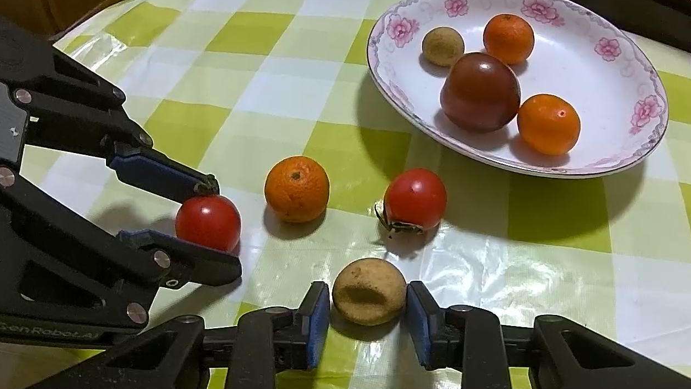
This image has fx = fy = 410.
The nearer to the camera, of the flowered white plate and the red cherry tomato near x=208, y=221, is the red cherry tomato.
The orange near x=297, y=183 is at a depth of 17.8 cm.
Measured across, the orange near x=297, y=183 comes to 3.0 cm.
